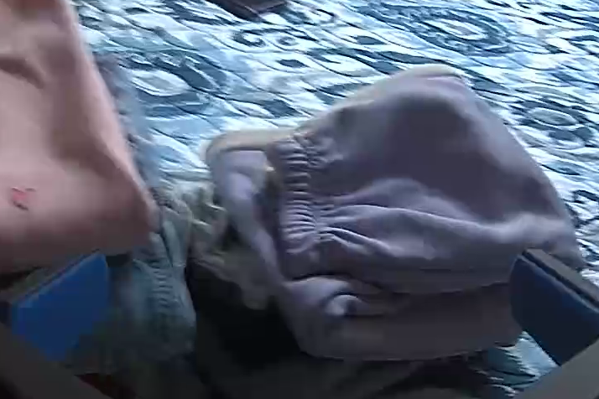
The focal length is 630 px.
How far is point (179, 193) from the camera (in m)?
0.34
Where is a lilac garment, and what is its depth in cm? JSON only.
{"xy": [388, 219], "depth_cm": 32.0}
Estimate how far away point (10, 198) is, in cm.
22.3
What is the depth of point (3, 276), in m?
0.22
